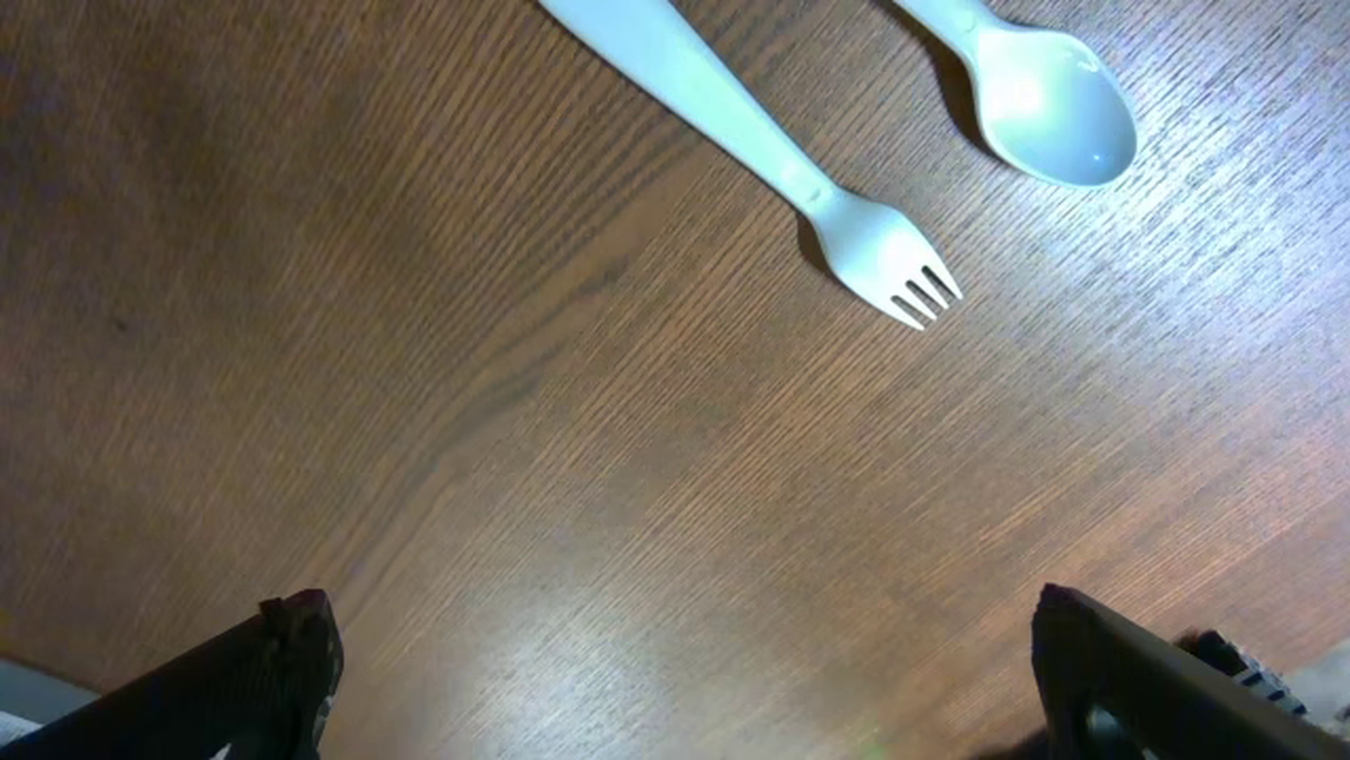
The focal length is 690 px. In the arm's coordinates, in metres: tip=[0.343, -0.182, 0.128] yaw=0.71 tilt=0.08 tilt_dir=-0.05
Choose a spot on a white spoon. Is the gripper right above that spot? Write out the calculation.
White spoon: at (1057, 119)
Where the gripper would land: (646, 287)
Error right in the image ≈ 0.114 m
Error up in the image ≈ 0.051 m
Image right, in the arm's axes = (cos(yaw), sin(yaw)) = (cos(0.71), sin(0.71)) = (0.758, 0.652)
Image up, in the arm's axes = (-sin(yaw), cos(yaw)) = (-0.652, 0.758)
Move = error right * image right + error up * image up = 0.114 * (0.758, 0.652) + 0.051 * (-0.652, 0.758) = (0.053, 0.113) m
New position = tip + move = (0.343, -0.182) + (0.053, 0.113) = (0.396, -0.069) m
Length of the move = sqrt(0.053^2 + 0.113^2) = 0.125 m
Lined up (within 0.02 m)? 0.125 >= 0.02, so no
